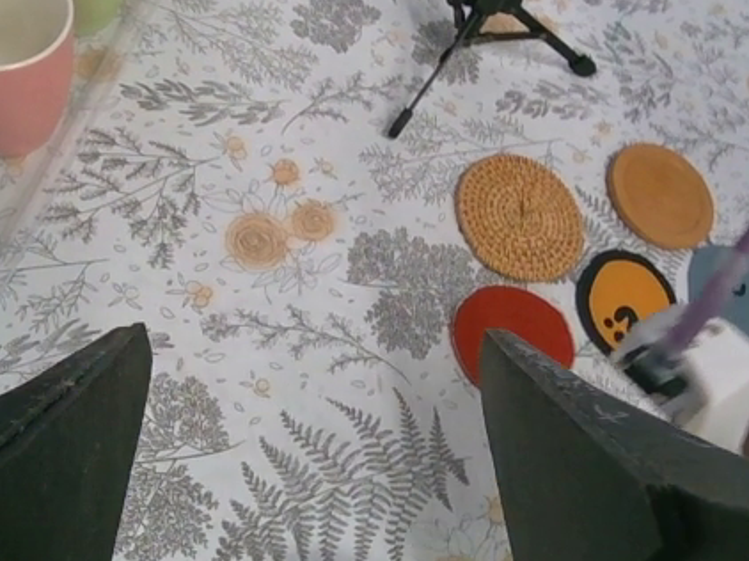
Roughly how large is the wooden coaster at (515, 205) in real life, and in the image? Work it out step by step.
True size ≈ 9.8 cm
Edges: (489, 158), (550, 279)
Apparent size = √((550 - 489)² + (279 - 158)²) = 136 px
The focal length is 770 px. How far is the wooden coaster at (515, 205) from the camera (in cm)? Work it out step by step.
Depth = focal length × true size / apparent size = 770 × 9.8 / 136 = 55.5 cm
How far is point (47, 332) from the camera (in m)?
0.429
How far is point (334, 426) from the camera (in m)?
0.449
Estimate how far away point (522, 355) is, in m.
0.124
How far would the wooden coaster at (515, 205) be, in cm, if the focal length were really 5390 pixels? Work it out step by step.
Depth = focal length × true size / apparent size = 5390 × 9.8 / 136 = 388.4 cm
